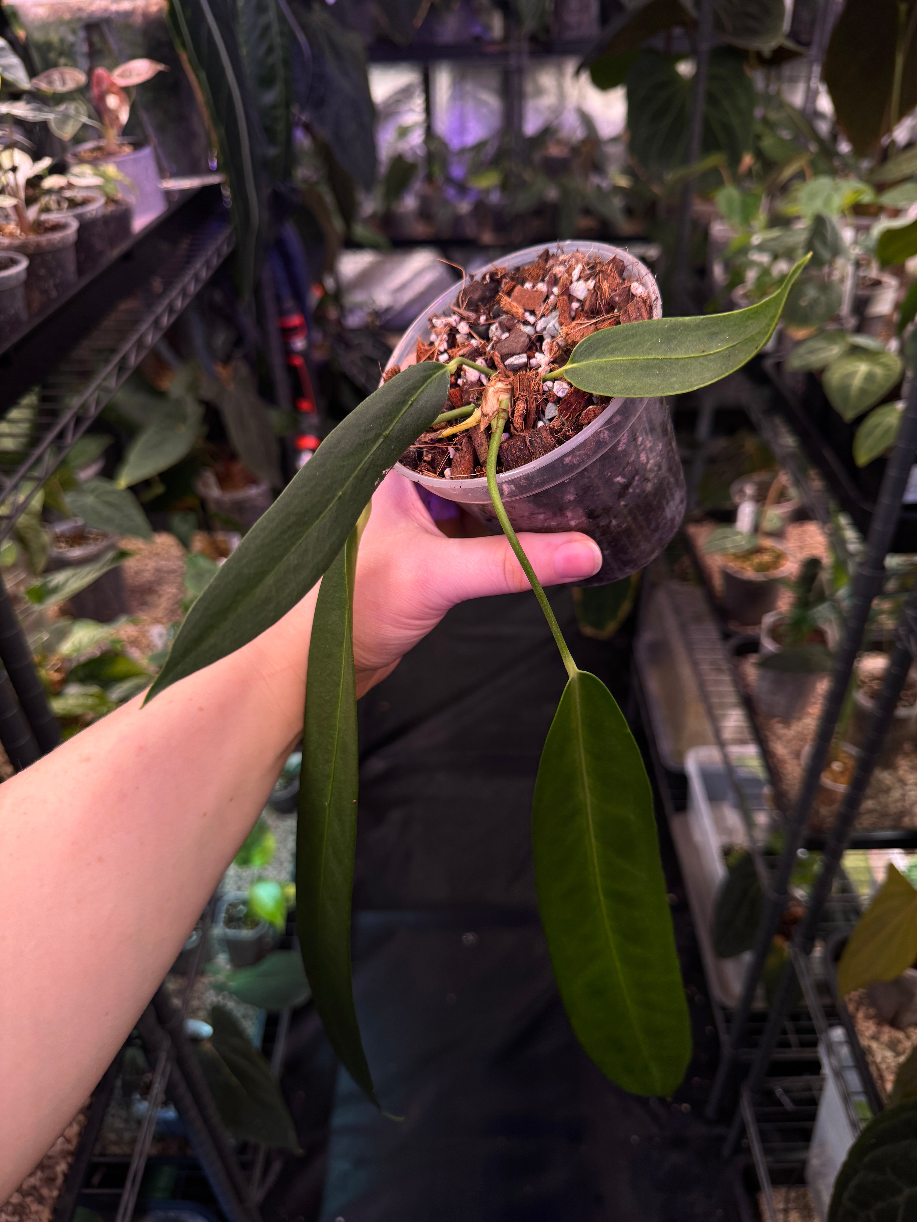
If the green petiole seen at 514,540 and the plastic nursery pot seen at 585,467 were placed side by side, the bigger would be the plastic nursery pot.
The camera sees the green petiole seen at 514,540 at a depth of 13 in.
In this image, the depth of the plastic nursery pot seen at 585,467 is roughly 15 in.
